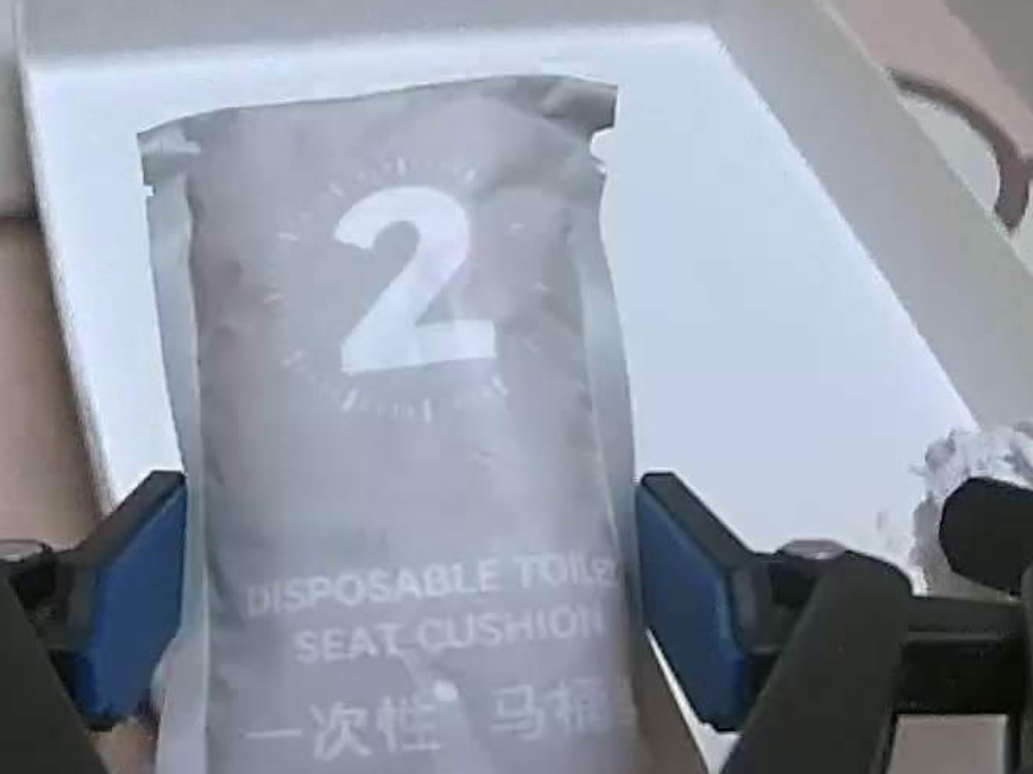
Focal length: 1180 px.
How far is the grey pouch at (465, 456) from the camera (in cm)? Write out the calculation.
Physical span ≈ 5.5 cm
Opposite edges: (185, 468), (630, 450)
Apparent span = sqrt((630 - 185)^2 + (468 - 450)^2) = 445 px
Depth = focal length * physical span / apparent span = 1180 * 5.5 / 445 = 14.6 cm
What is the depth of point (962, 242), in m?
0.35
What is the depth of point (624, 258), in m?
0.36
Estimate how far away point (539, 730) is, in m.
0.12
